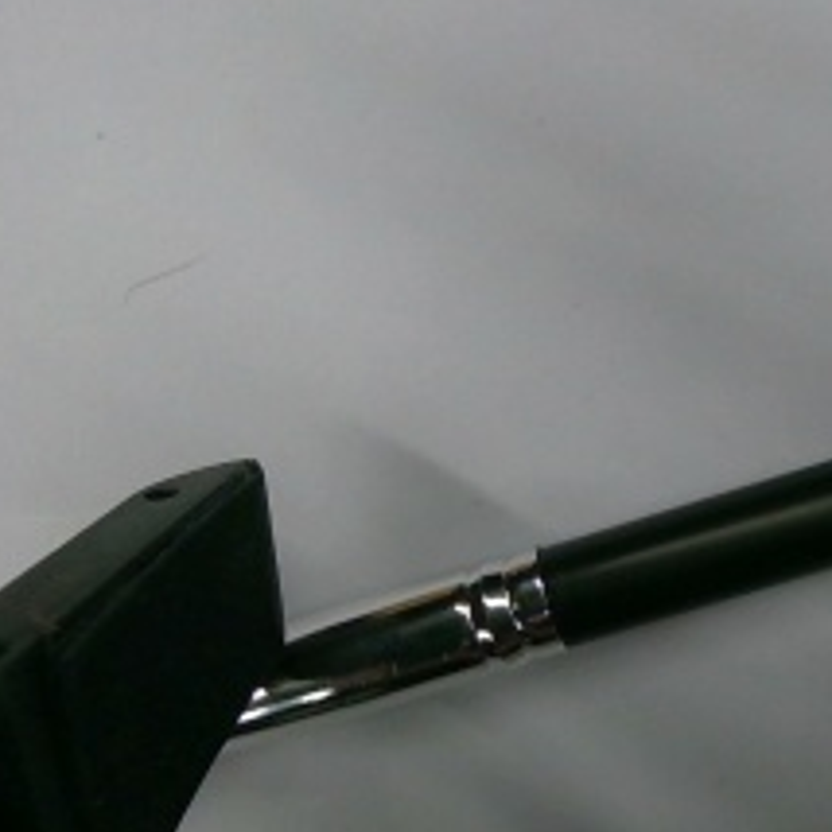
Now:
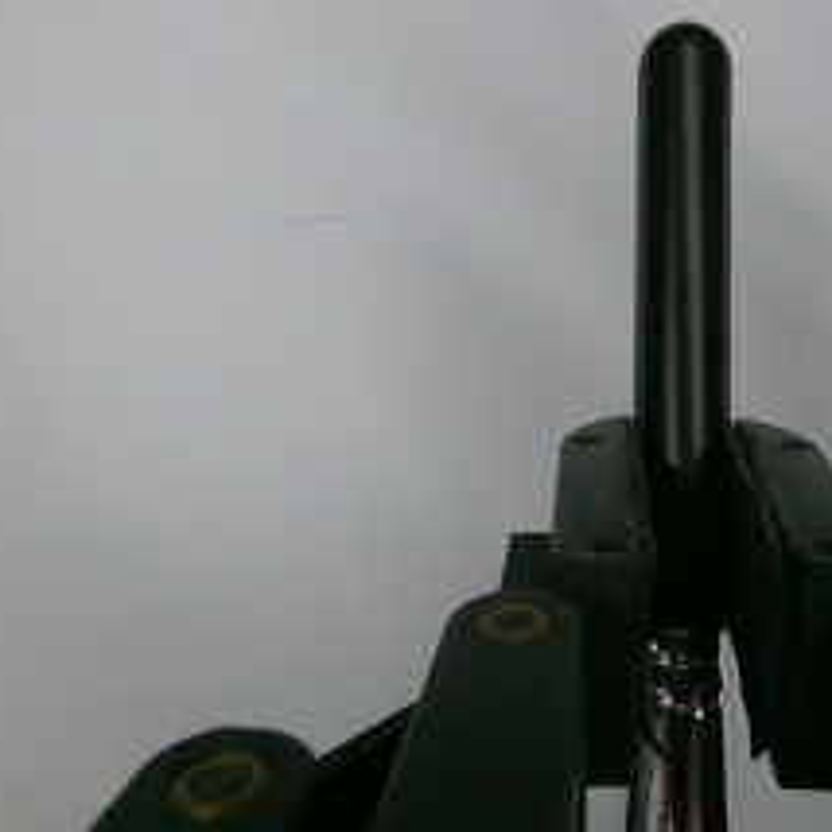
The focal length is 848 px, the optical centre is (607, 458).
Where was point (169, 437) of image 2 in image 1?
hidden
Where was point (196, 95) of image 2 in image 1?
out of view
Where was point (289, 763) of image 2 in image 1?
on the gripper
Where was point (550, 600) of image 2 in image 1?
on the gripper
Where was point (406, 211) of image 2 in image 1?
[292, 228]
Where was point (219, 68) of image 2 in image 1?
out of view
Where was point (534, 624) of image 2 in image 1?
on the gripper
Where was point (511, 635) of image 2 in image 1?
on the gripper
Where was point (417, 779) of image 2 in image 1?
on the gripper
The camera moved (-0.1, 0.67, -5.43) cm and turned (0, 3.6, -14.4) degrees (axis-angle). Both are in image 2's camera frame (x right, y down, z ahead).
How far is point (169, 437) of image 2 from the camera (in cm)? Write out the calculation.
In image 1: hidden, so can't triangulate
Depth ≈ 16.2 cm
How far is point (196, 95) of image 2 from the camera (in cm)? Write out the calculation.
In image 1: out of view, so can't triangulate
Depth ≈ 16.8 cm
